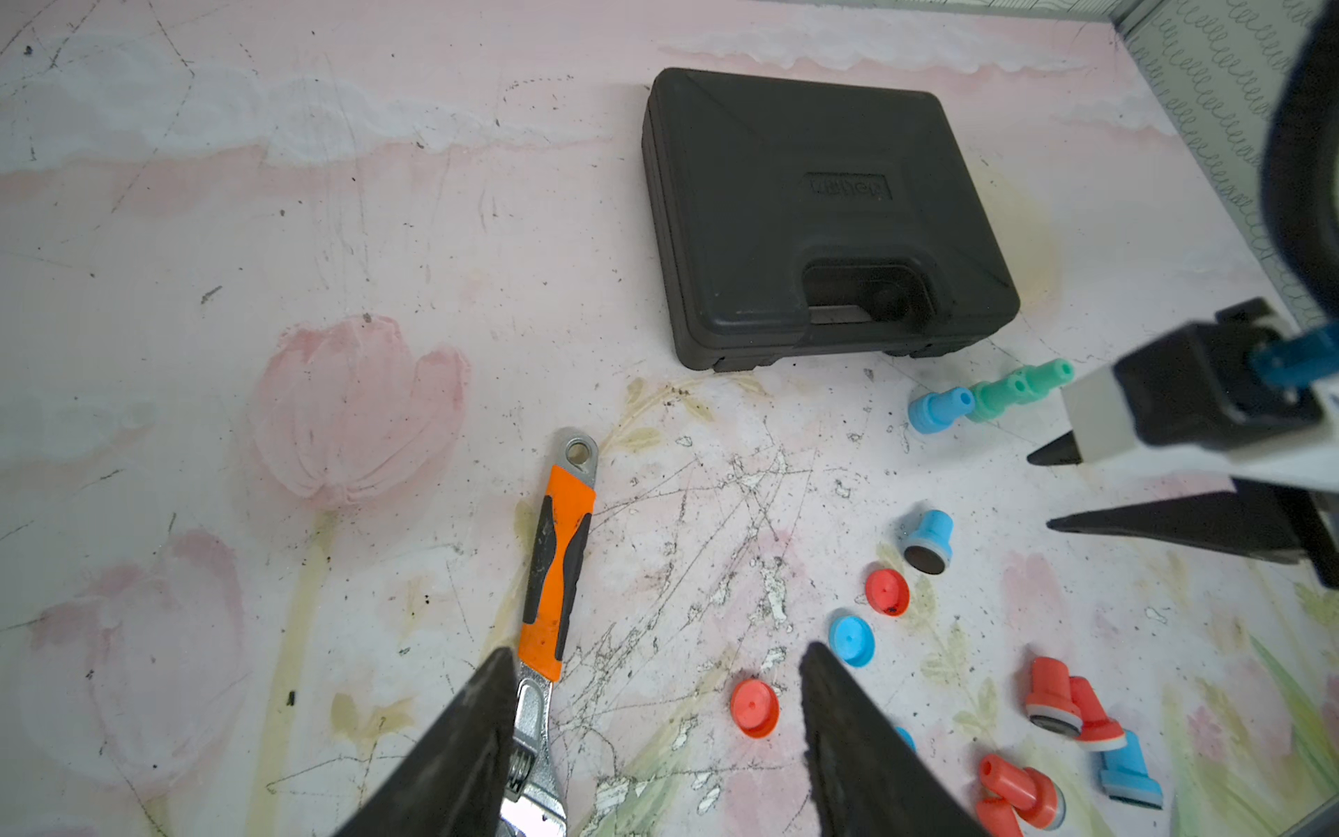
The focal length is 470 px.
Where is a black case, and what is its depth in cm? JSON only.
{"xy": [825, 236], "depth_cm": 29.1}
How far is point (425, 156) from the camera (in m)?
0.324
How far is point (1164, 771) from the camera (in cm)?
30.3
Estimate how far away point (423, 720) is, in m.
0.230
